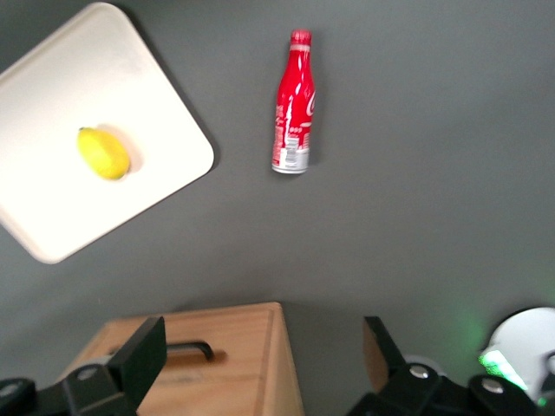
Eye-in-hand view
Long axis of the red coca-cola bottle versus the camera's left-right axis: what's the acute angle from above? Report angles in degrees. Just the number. 86
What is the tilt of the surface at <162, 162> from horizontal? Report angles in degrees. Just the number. 1
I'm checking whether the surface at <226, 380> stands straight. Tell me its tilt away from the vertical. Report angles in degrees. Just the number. 2
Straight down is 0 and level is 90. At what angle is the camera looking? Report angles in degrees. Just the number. 19
